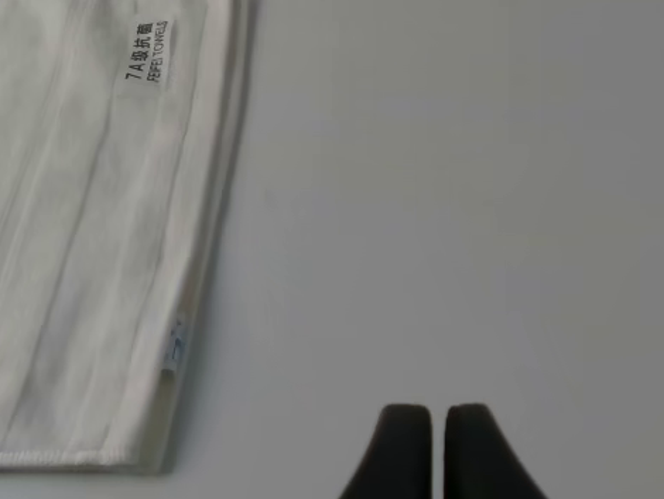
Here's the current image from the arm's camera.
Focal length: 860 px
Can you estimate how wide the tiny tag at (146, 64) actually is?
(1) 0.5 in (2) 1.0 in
(2) 1.0 in
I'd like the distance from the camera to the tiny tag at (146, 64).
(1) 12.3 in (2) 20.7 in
(2) 20.7 in
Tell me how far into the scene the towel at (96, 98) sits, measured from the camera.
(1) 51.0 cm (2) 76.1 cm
(1) 51.0 cm
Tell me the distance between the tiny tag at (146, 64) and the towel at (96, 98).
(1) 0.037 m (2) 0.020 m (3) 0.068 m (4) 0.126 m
(1) 0.037 m
